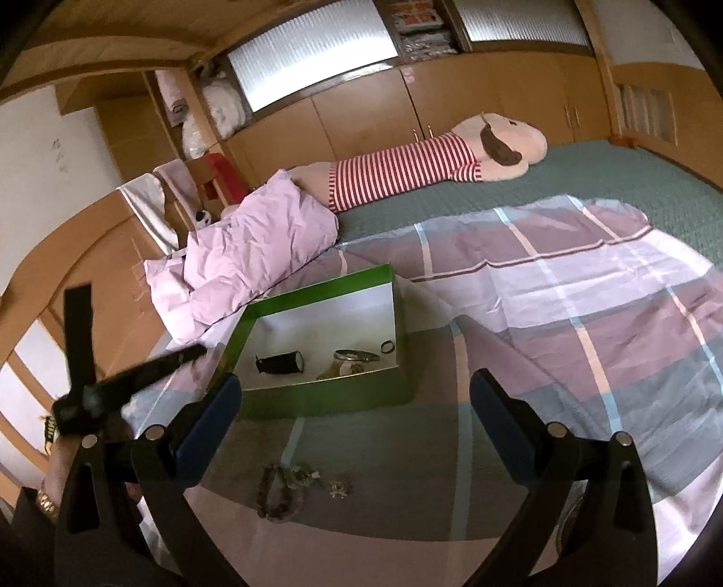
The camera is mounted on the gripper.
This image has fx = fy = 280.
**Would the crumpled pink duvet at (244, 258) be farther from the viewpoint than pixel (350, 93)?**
no

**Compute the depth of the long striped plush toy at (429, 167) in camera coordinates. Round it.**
approx. 85 centimetres

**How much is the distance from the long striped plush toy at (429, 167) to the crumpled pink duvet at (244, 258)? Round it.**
approx. 66 centimetres

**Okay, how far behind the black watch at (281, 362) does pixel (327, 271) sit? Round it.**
approx. 23 centimetres

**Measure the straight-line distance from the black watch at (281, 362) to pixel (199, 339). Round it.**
approx. 33 centimetres

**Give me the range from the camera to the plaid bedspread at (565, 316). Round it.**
approx. 30 centimetres

